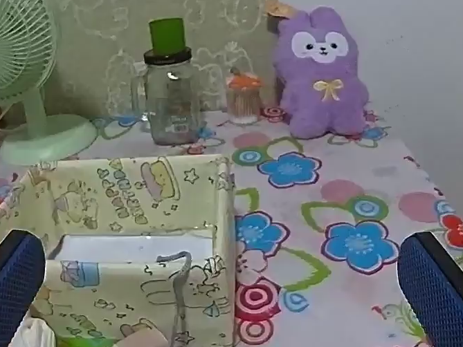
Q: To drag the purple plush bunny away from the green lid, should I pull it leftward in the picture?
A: no
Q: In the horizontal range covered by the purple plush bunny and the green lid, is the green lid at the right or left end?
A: left
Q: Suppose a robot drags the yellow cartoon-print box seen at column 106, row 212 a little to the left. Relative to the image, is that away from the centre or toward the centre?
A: away from the centre
